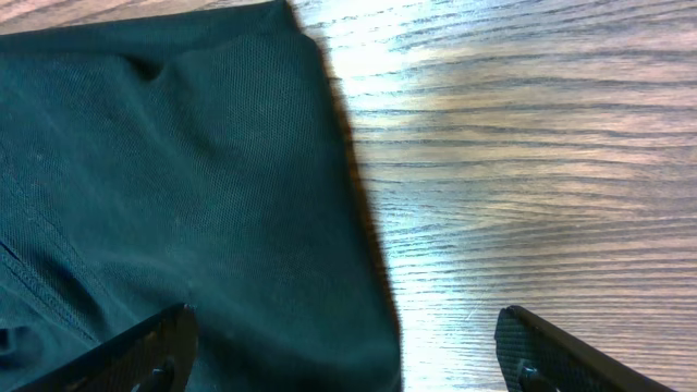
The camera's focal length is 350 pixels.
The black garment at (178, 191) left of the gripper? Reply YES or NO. YES.
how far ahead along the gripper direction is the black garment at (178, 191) 2.3 inches or so.
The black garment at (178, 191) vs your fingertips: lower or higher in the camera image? The black garment at (178, 191) is higher in the camera image.
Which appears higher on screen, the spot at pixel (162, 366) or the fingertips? The fingertips are higher in the picture.
